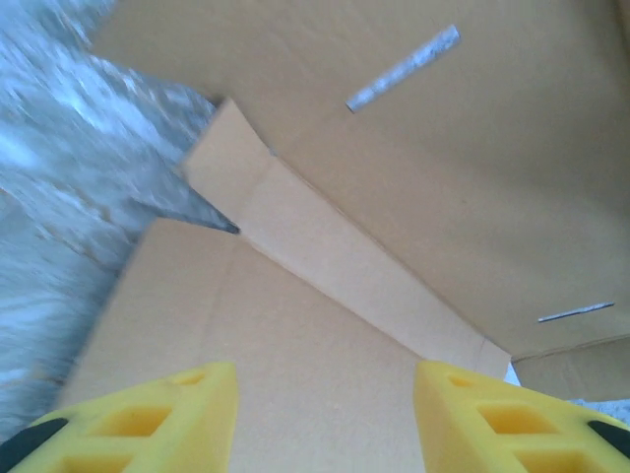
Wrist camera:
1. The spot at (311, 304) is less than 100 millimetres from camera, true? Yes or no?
no
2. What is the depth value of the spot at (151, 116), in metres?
0.205 metres
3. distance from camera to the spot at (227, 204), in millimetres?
220 millimetres
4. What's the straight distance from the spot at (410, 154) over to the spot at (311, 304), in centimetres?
11.2 centimetres
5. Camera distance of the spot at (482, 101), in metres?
0.202 metres
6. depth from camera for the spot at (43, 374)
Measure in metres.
0.138 metres
